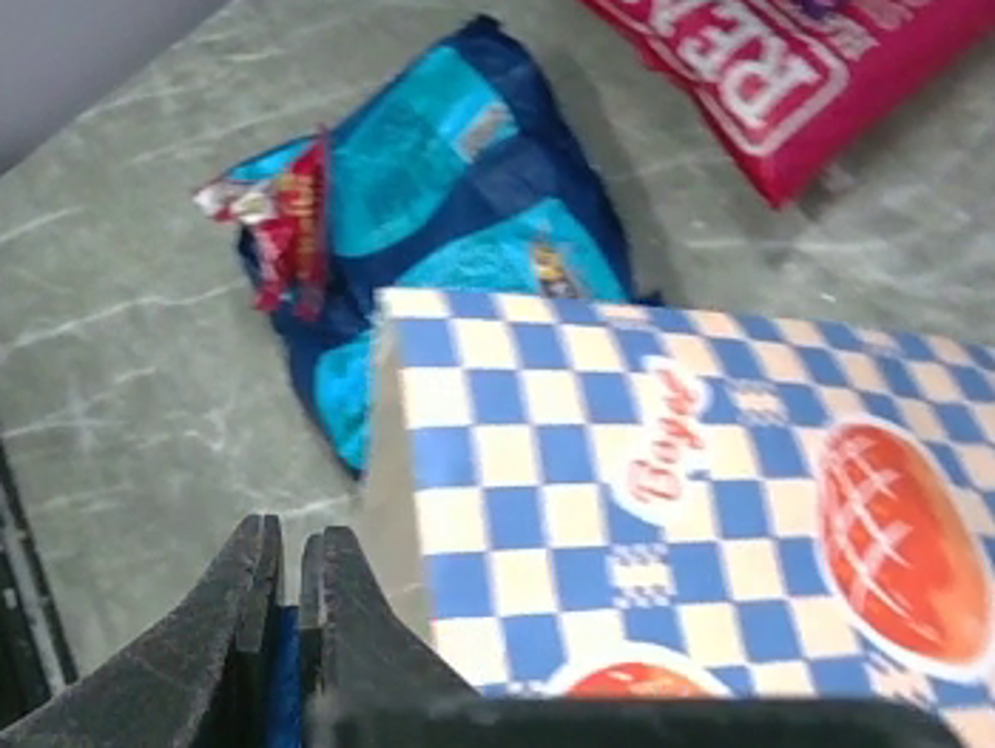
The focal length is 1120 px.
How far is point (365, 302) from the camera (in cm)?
51.1
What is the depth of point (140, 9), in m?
0.70
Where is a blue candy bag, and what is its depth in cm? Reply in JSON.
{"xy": [467, 186], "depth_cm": 50.7}
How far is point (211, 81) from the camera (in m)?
0.67
